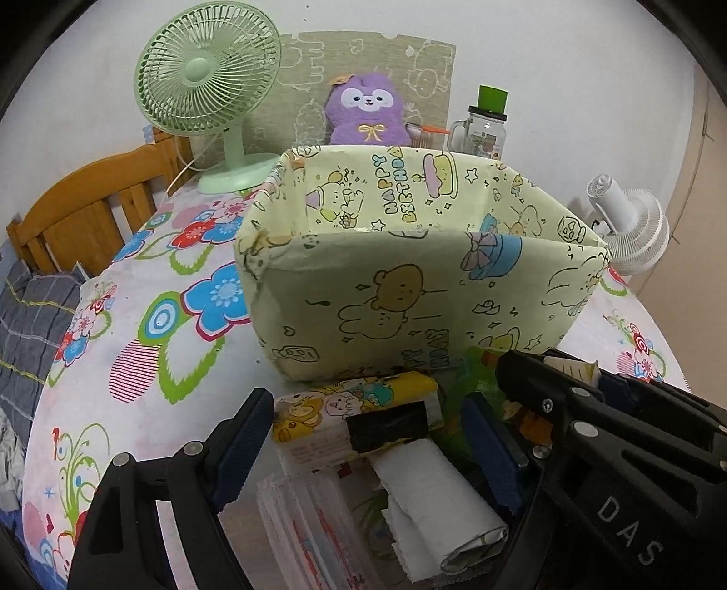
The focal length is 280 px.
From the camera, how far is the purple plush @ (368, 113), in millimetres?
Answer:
372 millimetres
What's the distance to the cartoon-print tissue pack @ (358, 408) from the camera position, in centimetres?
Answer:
10.7 centimetres
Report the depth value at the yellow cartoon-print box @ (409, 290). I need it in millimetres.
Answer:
107 millimetres
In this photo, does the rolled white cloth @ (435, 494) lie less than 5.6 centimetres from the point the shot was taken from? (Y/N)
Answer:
N
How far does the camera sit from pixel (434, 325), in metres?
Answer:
0.128 metres
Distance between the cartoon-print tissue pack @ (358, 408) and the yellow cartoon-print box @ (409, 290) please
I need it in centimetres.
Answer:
5.0 centimetres
